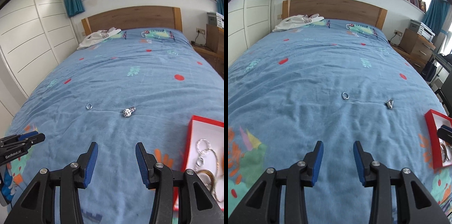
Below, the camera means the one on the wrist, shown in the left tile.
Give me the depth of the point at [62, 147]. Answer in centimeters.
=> 27.2 centimeters
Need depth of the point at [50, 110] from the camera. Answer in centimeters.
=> 39.5 centimeters
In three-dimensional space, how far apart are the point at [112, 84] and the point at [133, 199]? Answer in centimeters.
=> 37.0 centimeters
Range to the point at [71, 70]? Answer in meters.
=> 0.666 meters
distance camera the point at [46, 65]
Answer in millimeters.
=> 1160 millimeters
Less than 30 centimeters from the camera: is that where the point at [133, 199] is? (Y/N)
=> Y
